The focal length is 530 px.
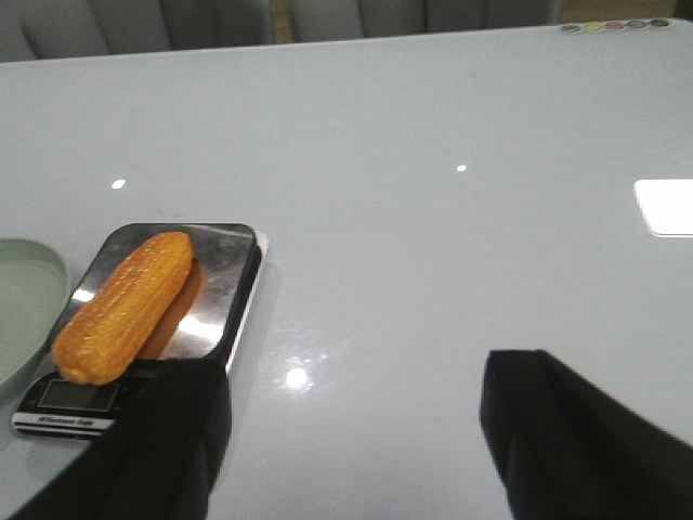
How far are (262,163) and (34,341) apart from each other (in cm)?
28.2

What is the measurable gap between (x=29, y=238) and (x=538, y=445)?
1.702 feet

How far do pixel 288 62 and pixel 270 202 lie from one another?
31.2 centimetres

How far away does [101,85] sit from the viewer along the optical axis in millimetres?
785

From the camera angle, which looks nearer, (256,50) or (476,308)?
(476,308)

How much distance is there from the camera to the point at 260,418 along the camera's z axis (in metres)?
0.373

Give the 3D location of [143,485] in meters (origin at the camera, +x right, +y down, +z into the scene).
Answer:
(-0.028, 0.033, 0.075)

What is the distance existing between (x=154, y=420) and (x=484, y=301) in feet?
1.192

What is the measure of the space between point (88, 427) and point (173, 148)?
0.366m

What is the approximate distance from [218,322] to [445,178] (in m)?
0.273

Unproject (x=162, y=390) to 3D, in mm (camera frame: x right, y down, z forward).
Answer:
(-33, 26, 97)

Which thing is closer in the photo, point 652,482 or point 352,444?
point 652,482

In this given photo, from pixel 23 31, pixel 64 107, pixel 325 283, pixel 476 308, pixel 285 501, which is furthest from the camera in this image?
pixel 23 31

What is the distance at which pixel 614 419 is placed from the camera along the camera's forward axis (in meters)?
0.089

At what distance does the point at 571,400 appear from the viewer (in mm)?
99

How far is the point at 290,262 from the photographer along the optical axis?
0.476m

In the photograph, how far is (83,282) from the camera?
1.423 ft

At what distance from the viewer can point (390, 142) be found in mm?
591

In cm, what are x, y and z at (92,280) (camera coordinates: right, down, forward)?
(-20.3, 2.6, 43.4)

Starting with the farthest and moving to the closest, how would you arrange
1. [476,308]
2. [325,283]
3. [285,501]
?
[325,283] > [476,308] > [285,501]

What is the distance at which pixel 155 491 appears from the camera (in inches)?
2.92

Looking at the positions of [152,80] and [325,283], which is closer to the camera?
[325,283]

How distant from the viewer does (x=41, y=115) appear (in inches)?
28.99
